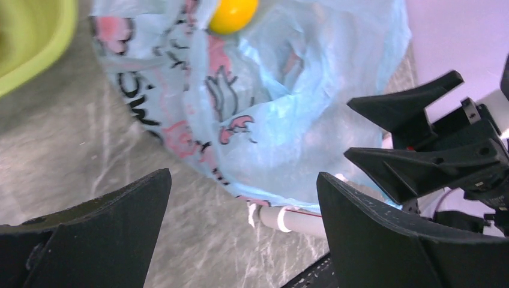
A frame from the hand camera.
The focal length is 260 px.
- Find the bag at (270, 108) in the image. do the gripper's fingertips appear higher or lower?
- lower
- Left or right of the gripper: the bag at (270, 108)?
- right
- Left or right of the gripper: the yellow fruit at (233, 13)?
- left
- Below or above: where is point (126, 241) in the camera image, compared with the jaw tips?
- below
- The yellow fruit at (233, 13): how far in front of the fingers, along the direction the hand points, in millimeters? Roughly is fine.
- 223 mm
